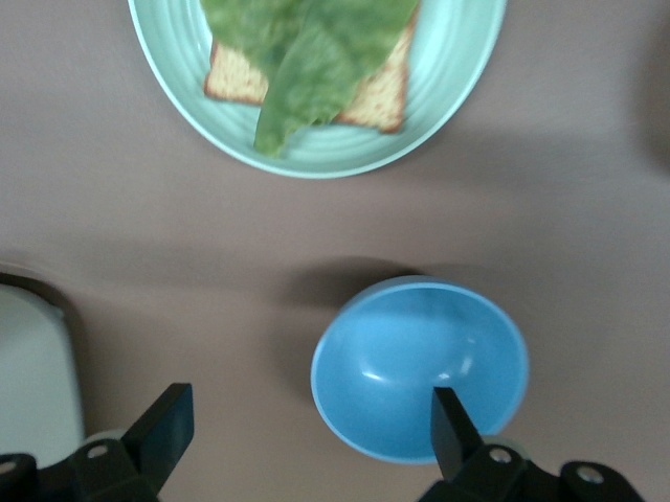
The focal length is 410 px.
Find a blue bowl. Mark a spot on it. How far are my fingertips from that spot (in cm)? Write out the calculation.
Where the fingertips would meet: at (312, 408), depth ~ 16.4 cm
Blue bowl: at (417, 334), depth ~ 30.2 cm
Forward = object depth - fingertip depth = 30.2 - 16.4 = 13.8 cm
Right of the fingertips ~ 6.9 cm
Down from the fingertips ~ -0.4 cm
Straight-line distance = sqrt(forward**2 + right**2 + down**2) = sqrt(13.8**2 + 6.9**2 + (-0.4)**2) = 15.4 cm
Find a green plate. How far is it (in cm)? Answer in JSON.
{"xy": [456, 30], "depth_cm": 23.0}
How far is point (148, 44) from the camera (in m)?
0.221
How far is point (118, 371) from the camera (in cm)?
32.2
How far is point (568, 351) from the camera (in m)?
0.310
